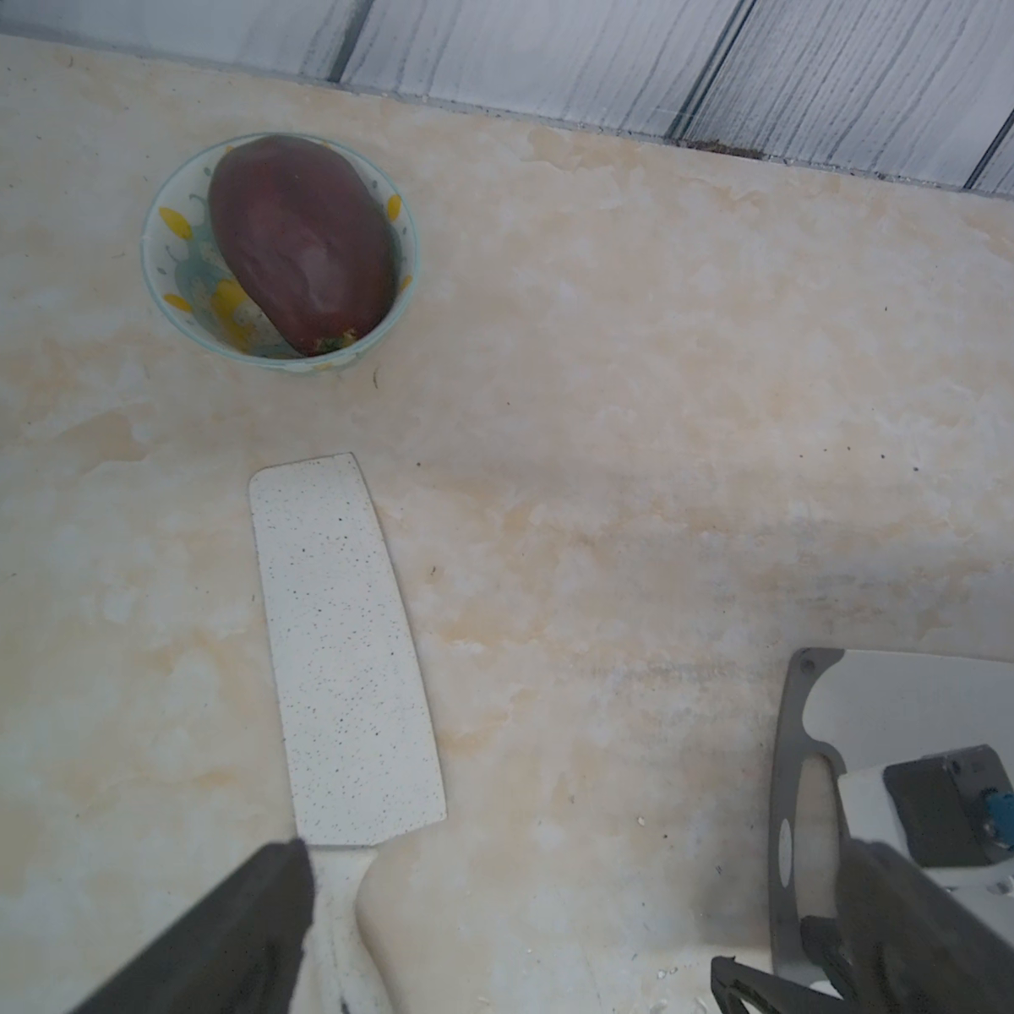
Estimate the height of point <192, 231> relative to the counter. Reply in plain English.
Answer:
It's 37 mm up.
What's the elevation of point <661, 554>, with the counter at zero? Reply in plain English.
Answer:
It's 0 mm up.
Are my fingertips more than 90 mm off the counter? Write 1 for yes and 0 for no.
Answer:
1.
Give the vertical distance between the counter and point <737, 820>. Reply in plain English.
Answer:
It's 0 mm up.
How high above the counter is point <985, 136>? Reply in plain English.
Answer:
It's 27 mm up.
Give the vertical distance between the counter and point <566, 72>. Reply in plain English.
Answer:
It's 17 mm up.
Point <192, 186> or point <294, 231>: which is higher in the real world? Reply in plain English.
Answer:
Point <294, 231> is higher.
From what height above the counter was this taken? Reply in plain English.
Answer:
The camera is at 288 mm.
